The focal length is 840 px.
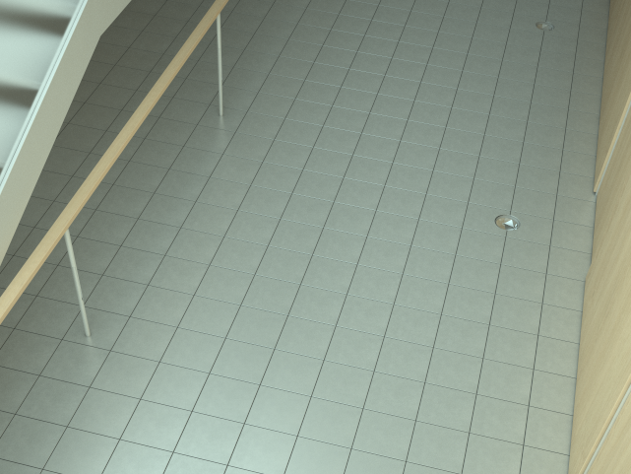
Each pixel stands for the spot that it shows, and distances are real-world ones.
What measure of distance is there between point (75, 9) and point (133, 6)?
402 cm

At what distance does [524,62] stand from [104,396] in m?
5.32

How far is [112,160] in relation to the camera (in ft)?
17.3

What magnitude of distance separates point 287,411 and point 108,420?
3.44 feet

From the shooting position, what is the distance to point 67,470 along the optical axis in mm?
4456

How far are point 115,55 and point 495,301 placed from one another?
13.8 feet

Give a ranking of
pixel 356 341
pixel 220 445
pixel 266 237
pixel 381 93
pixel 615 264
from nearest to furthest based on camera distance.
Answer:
pixel 220 445 < pixel 615 264 < pixel 356 341 < pixel 266 237 < pixel 381 93

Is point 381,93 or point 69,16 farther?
point 381,93

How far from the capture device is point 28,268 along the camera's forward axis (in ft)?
14.6

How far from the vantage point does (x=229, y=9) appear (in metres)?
8.89

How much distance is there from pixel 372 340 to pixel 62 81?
2305 millimetres

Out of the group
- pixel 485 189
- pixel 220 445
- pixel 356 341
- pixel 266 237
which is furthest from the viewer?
pixel 485 189

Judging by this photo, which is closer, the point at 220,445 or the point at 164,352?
the point at 220,445

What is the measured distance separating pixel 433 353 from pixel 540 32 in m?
4.61

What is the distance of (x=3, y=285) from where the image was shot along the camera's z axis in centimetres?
563

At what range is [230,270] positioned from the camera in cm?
589

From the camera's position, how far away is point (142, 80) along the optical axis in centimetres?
778

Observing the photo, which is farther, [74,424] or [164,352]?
[164,352]

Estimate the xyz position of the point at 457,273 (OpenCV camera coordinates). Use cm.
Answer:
(99, 26, 600)

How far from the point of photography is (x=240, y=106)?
753 centimetres

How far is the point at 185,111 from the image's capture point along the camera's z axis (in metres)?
7.42

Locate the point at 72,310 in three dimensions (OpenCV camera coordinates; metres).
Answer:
(-1.57, 0.47, 5.48)

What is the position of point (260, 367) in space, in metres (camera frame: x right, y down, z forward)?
(-0.34, 0.78, 5.18)
